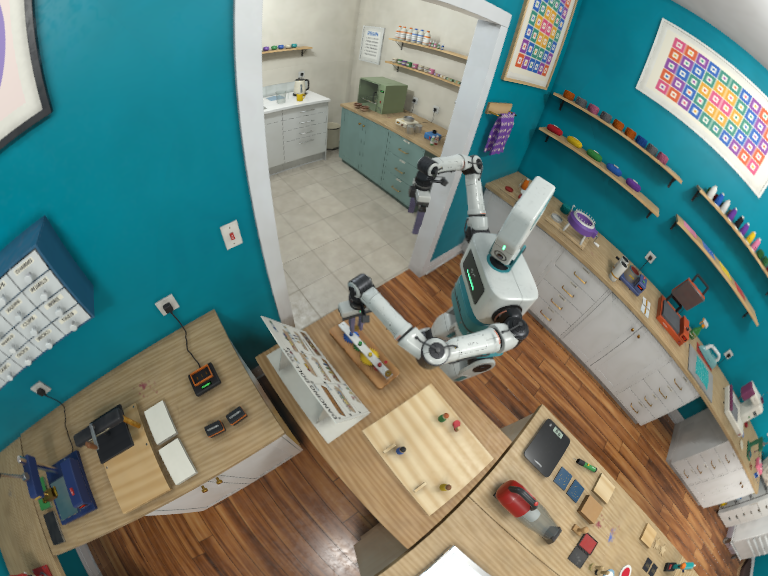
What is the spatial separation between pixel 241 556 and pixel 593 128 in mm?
3945

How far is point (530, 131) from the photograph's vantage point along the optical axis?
2.085m

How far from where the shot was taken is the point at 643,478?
1506mm

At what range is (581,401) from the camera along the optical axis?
1.997 m

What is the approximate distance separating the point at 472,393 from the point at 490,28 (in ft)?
7.684

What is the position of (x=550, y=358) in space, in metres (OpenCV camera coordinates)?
(1.476, 0.625, 2.238)

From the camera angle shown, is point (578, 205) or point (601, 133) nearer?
point (601, 133)

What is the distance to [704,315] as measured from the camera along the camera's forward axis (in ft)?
4.674

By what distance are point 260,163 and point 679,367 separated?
2.926 m

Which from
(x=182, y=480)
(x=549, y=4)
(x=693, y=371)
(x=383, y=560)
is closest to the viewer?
(x=182, y=480)

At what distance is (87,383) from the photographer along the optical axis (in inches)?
30.36

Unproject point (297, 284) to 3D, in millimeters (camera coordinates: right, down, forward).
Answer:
(-723, -29, 2358)

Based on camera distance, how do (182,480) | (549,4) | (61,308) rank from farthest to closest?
(549,4) > (182,480) > (61,308)

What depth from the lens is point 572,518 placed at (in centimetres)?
75.4

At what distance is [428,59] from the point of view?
248.7 centimetres

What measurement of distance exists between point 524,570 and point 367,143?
3.726 m

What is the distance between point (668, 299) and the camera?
158.3 cm

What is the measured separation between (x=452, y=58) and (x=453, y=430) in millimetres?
3214

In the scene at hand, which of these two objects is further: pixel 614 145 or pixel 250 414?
pixel 614 145

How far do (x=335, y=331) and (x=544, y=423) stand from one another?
0.975m

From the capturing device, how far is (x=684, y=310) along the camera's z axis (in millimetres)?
1599

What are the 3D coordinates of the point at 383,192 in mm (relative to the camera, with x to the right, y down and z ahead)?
(-6, -1142, 3352)

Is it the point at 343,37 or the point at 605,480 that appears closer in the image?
the point at 605,480
